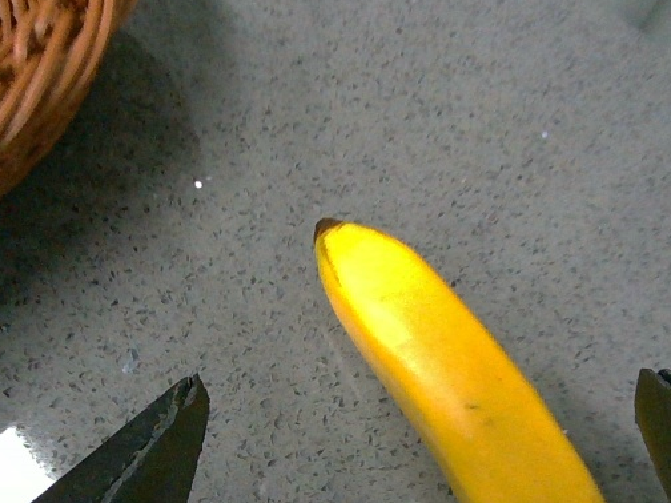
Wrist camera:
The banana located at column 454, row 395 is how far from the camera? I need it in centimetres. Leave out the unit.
14

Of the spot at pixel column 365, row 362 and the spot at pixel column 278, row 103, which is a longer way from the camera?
spot at pixel column 278, row 103

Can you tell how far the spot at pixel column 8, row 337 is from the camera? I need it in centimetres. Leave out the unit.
17

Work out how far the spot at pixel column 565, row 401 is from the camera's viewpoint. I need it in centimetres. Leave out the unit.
18

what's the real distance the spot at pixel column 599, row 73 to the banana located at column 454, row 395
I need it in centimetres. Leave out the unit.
20

